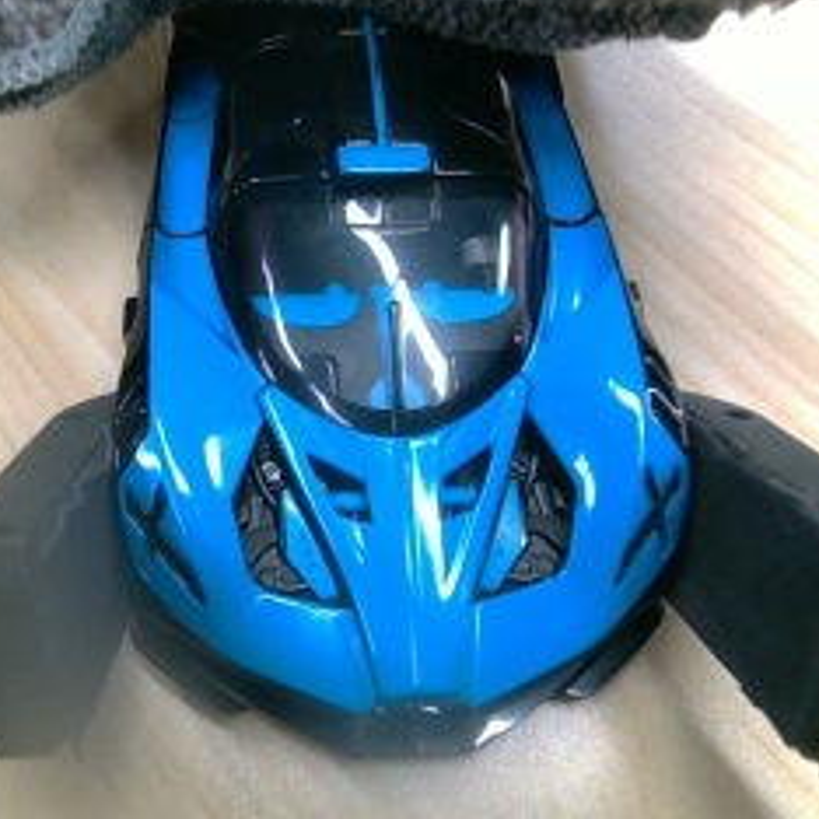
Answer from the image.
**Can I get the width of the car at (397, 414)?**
~60 mm

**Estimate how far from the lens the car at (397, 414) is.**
~78 mm

